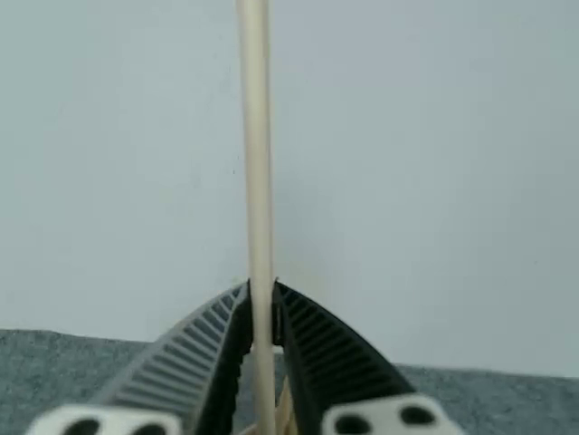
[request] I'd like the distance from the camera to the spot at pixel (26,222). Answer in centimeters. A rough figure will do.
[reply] 30 cm
